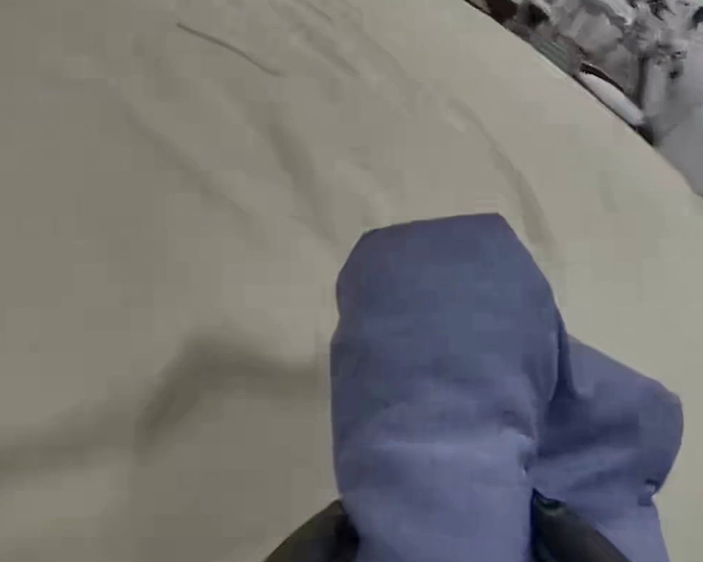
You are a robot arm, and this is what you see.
Give the 3D distance separating pixel (313,105) and pixel (254,416).
210 mm

Quick one: depth of pixel (661,23)?
1502 mm

please estimate depth for pixel (313,105)
269 mm

